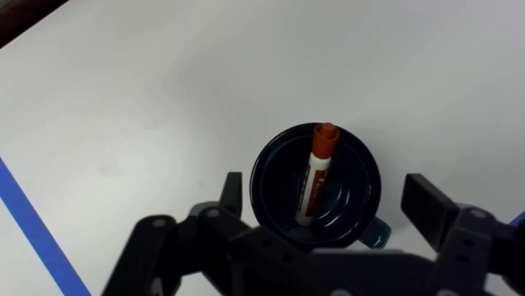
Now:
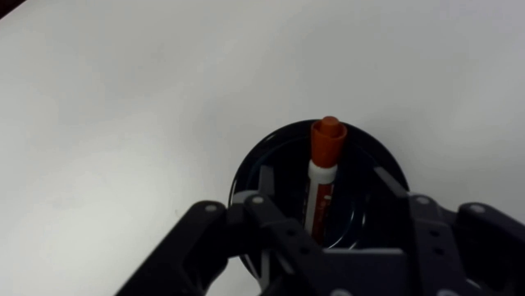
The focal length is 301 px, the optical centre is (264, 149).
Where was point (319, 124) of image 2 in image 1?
[320, 128]
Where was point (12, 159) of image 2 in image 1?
[67, 132]
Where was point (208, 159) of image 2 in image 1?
[228, 143]
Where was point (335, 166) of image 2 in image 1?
[329, 158]
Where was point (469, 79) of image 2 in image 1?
[444, 91]
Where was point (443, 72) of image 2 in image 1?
[424, 84]
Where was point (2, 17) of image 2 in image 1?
[56, 9]
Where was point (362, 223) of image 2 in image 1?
[346, 202]
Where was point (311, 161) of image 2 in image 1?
[312, 153]
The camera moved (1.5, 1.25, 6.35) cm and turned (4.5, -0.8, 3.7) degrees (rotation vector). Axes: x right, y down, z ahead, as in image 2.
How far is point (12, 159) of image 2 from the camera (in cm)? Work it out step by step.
In image 1: (67, 132)
Lens distortion: small
Corrected for the turn = (67, 132) rotated by (-4.5, 0.8, -3.7) degrees = (73, 168)
Parallax in x = 73 − 12 = 61 px
Pixels from centre = 73 − 264 = -191 px
Depth = (focal length × move right − pixels from centre × move ahead) ÷ parallax = (301 × 1.5 − (-191) × 6.35) ÷ 61 = (451.5 − (-1212.85)) ÷ 61 = 1664.35 ÷ 61 = 27.3 cm
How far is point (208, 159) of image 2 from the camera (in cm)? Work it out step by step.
In image 1: (228, 143)
Lens distortion: small
Corrected for the turn = (228, 143) rotated by (-4.5, 0.8, -3.7) degrees = (233, 169)
Parallax in x = 233 − 208 = 25 px
Pixels from centre = 233 − 264 = -31 px
Depth = (focal length × move right − pixels from centre × move ahead) ÷ parallax = (301 × 1.5 − (-31) × 6.35) ÷ 25 = (451.5 − (-196.85)) ÷ 25 = 648.35 ÷ 25 = 25.9 cm
